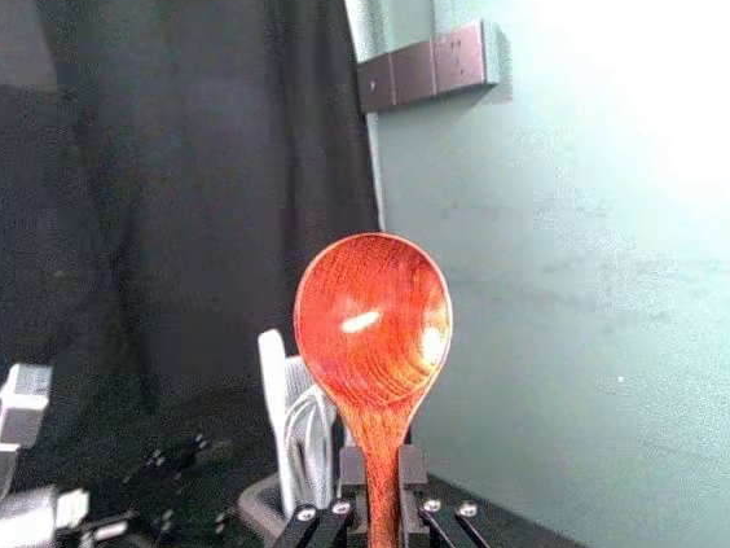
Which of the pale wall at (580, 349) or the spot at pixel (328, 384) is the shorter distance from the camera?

The spot at pixel (328, 384)

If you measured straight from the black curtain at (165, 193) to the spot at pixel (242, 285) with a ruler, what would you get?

20.7 centimetres

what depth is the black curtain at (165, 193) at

81.5 centimetres

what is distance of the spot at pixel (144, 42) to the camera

76.2 centimetres

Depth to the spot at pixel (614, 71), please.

65.2 centimetres

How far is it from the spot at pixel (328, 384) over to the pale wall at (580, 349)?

69.7 centimetres

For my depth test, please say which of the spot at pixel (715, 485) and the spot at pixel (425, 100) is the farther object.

The spot at pixel (425, 100)

